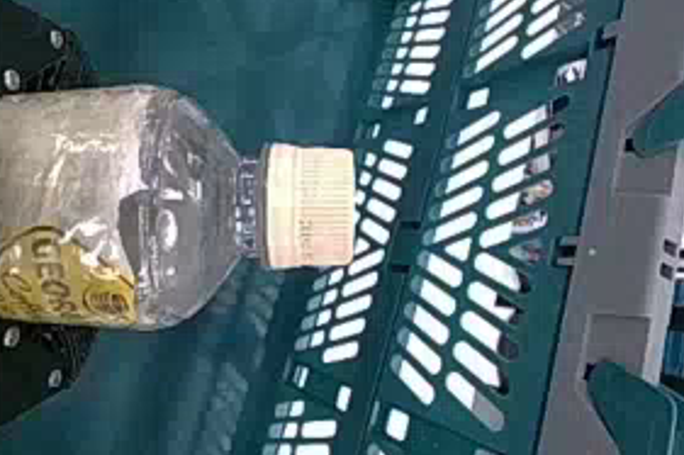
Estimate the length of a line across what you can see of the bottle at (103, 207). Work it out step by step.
Physical size ~ 6.1 cm
Endpoints: (103, 91), (103, 324)
Apparent size = 324 - 91 = 233 px
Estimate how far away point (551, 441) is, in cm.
17.6
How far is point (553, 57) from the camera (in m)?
0.244
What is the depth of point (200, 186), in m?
0.135
